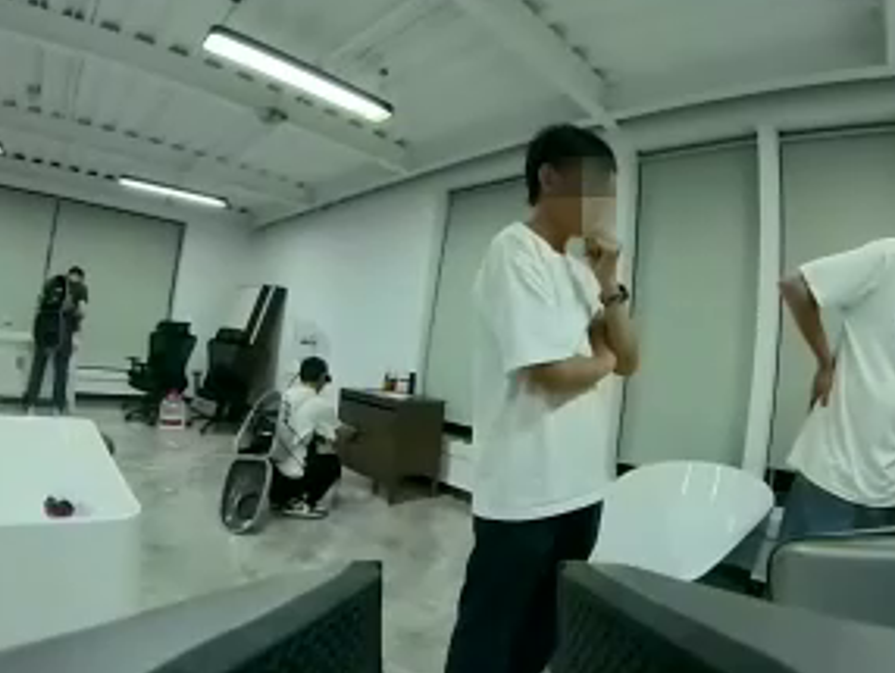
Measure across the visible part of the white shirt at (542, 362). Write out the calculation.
Actual span ~ 57.5 cm
Edges: (542, 242), (542, 518)
Apparent span = 518 - 242 = 276 px
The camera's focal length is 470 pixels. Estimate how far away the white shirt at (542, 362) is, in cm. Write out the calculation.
Distance from the camera = focal length * actual span / apparent span = 470 * 57.5 / 276 = 97.9 cm
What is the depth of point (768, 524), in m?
2.05
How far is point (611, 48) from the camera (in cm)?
227.5
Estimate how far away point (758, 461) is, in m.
2.24
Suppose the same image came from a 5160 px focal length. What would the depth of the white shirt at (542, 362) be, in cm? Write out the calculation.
Distance from the camera = focal length * actual span / apparent span = 5160 * 57.5 / 276 = 1075.0 cm
